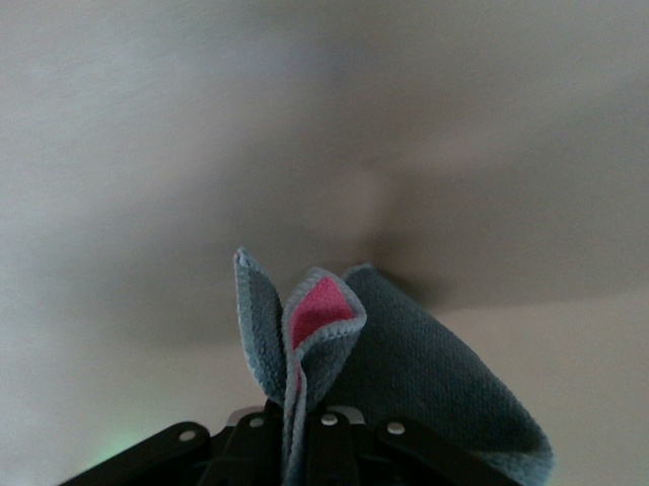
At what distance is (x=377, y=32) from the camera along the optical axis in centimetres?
14.7

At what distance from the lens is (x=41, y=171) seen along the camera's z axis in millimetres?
231

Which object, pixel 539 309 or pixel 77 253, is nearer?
pixel 539 309

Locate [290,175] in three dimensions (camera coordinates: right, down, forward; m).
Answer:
(-0.018, -0.034, 0.196)

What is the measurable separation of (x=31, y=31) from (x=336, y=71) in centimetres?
14.1

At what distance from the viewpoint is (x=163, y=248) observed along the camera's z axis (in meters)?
0.248

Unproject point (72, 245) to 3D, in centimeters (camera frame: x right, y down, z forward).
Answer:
(-17.1, 0.1, 26.1)

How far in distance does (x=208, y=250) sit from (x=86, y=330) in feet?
0.518

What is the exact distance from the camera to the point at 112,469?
0.310ft

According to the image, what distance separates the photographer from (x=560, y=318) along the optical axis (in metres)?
0.217

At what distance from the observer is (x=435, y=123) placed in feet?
0.539

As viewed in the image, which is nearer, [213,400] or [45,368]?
[213,400]

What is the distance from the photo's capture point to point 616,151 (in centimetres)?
15.6

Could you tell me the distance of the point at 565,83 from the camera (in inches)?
5.69

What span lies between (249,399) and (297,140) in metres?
0.246

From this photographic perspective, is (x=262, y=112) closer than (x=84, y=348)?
Yes

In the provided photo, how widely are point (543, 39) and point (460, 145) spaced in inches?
1.84

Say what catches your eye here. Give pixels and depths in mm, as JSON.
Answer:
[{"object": "cloth", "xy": [415, 365], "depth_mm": 160}]
